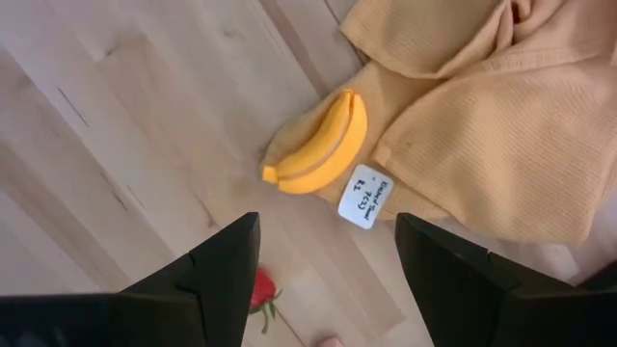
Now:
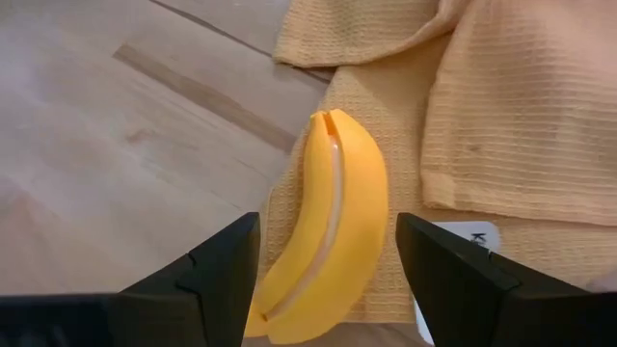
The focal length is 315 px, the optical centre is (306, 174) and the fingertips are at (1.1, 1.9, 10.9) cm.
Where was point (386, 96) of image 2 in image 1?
[386, 94]
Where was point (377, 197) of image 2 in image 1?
[354, 149]
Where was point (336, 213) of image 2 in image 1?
[333, 147]
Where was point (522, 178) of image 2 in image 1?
[417, 168]
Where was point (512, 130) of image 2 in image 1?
[429, 146]
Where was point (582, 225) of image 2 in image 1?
[426, 198]
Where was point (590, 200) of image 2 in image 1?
[436, 189]
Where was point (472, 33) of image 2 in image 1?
[447, 90]
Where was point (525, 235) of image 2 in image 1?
[403, 192]
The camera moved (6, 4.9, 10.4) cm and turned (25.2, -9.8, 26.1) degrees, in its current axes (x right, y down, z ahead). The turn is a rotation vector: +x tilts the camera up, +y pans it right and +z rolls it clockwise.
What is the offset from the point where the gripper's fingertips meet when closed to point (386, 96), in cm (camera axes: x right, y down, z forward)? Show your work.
Same point in image 1: (386, 94)
Lens distortion: small
With the camera's turn undone = (386, 94) rotated by (-25.2, 9.8, -26.1) degrees = (428, 190)
Disparity in y = 190 − 96 = 94 px
Pixels from centre = 190 − 174 = 16 px
Depth = (focal length × move down − pixels from centre × move ahead) / disparity = (315 × 4.9 − 16 × 10.4) / 94 = (1543.5 − 166.4) / 94 = 1377.1 / 94 = 14.6 cm
Right of the camera = (x − centre x) × depth / focal length = (386 − 306) × 14.6 / 315 = 3.7 cm
Down from the camera = (y − centre y) × depth / focal length = (96 − 174) × 14.6 / 315 = -3.6 cm
From the fingertips = (right, down, depth) − fingertips = (3.7, -3.6, 14.6) − (1.1, 1.9, 10.9) = (2.6, -5.5, 3.7) cm
If I closed now, would that point be between the fingertips? no
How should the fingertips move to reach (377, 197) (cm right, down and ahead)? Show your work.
Same point in image 1: (354, 149)
Lens distortion: small
With the camera's turn undone = (354, 149) rotated by (-25.2, 9.8, -26.1) degrees = (429, 255)
Disparity in y = 255 − 197 = 58 px
Pixels from centre = 255 − 174 = 81 px
Depth = (focal length × move down − pixels from centre × move ahead) / disparity = (315 × 4.9 − 81 × 10.4) / 58 = (1543.5 − 842.4) / 58 = 701.1 / 58 = 12.1 cm
Right of the camera = (x − centre x) × depth / focal length = (377 − 306) × 12.1 / 315 = 2.7 cm
Down from the camera = (y − centre y) × depth / focal length = (197 − 174) × 12.1 / 315 = 0.9 cm
From the fingertips = (right, down, depth) − fingertips = (2.7, 0.9, 12.1) − (1.1, 1.9, 10.9) = (1.6, -1.0, 1.2) cm
If I closed now, would that point be between the fingertips? maybe
